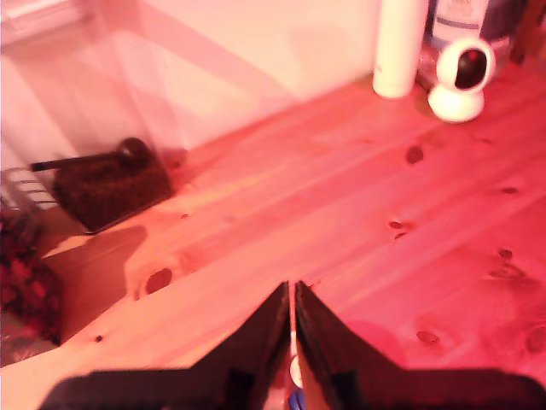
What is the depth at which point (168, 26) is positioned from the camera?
0.529m

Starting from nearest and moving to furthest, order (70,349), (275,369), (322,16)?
(275,369)
(70,349)
(322,16)

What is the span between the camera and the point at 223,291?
0.473m

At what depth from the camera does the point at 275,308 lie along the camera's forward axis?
109 mm

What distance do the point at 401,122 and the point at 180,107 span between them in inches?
14.32

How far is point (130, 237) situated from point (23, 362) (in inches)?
7.50

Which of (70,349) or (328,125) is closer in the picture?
(70,349)

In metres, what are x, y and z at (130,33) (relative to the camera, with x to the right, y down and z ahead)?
(-0.186, -0.225, 0.512)

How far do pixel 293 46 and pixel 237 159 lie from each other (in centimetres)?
21.0

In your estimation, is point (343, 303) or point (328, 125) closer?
point (343, 303)

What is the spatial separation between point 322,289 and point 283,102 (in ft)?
1.256

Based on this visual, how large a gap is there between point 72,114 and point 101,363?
1.062 ft

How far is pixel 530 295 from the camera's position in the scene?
0.428 metres

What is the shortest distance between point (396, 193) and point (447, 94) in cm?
19.8

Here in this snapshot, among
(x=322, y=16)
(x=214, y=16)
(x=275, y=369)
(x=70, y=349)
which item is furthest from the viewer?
(x=322, y=16)

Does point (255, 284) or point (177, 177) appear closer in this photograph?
point (255, 284)

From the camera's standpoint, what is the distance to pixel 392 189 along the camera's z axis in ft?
1.821

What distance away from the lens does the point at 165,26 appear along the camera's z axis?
52.7cm

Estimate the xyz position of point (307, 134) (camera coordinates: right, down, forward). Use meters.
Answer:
(0.061, -0.120, 0.659)

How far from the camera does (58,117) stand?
52.3cm

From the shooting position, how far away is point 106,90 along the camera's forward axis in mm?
526

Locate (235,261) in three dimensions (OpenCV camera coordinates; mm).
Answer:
(-48, 73, 500)

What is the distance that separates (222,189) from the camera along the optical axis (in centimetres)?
59.3
